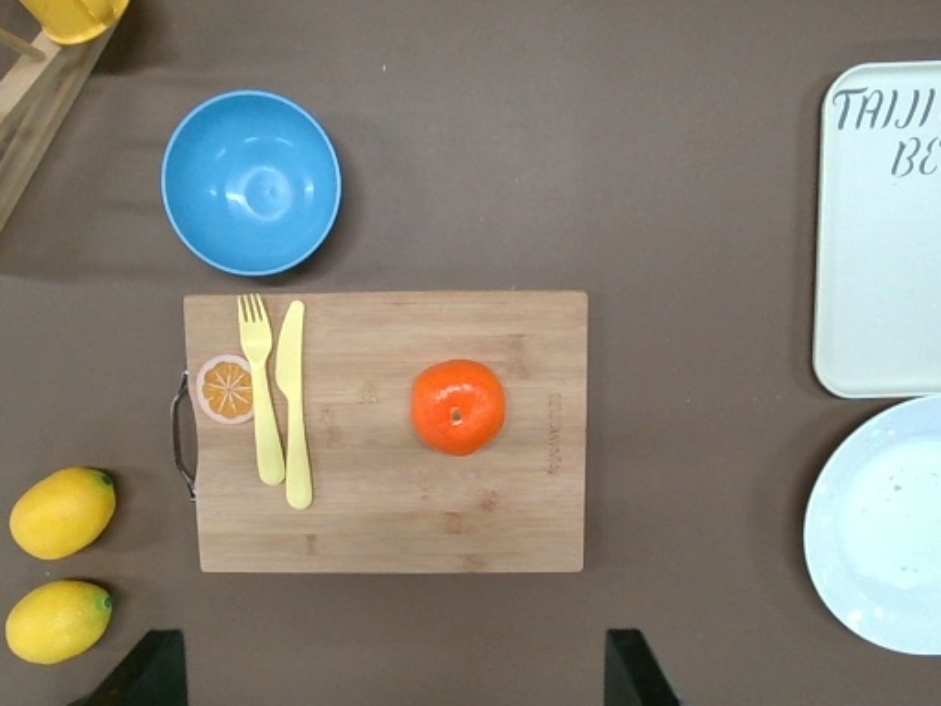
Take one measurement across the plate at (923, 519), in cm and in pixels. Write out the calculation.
True size ~ 21.9 cm
Edge pixels: (913, 400), (913, 653)
Size in the image = 653 - 400 = 253 px
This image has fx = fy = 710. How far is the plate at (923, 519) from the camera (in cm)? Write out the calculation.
Distance from the camera = focal length * true size / size in the image = 710 * 21.9 / 253 = 61.5 cm
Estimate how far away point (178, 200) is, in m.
0.538
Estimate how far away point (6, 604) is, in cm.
63.0
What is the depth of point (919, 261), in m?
0.576
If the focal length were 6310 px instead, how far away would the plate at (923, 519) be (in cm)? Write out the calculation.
Distance from the camera = focal length * true size / size in the image = 6310 * 21.9 / 253 = 546.2 cm
